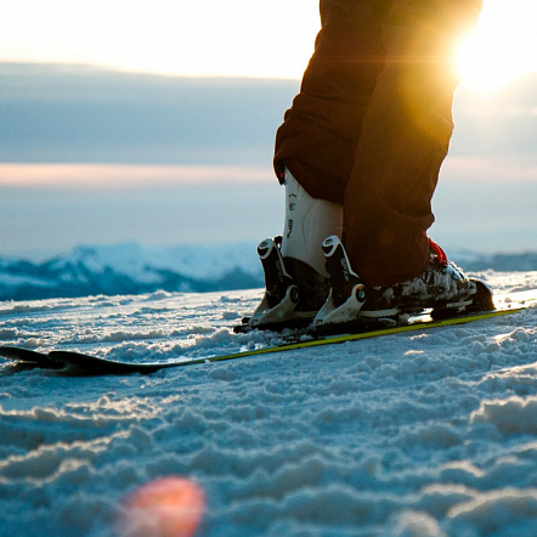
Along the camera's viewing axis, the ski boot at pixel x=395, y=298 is 157.0 centimeters out.
